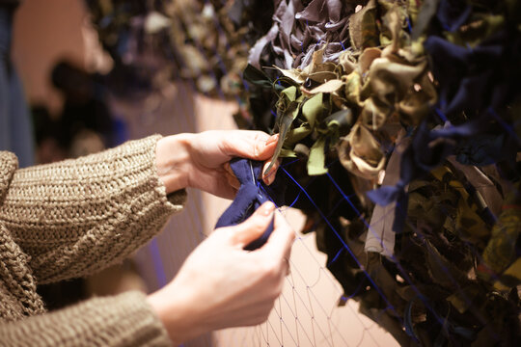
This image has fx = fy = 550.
What's the range from the camera to the point at (80, 186)?
A) 59.8 cm
B) 119.2 cm

A) 59.8 cm

How far away from the viewer does the knotted fabric strip near (250, 197) sit?
A) 52.4 cm
B) 23.9 cm

A) 52.4 cm

In terms of distance from the camera, does the point at (284, 178) exceed the point at (465, 196)?
A) No
B) Yes

B) Yes

How much distance separates the camera from the point at (40, 173)?
A) 38.2 cm
B) 61.7 cm

B) 61.7 cm

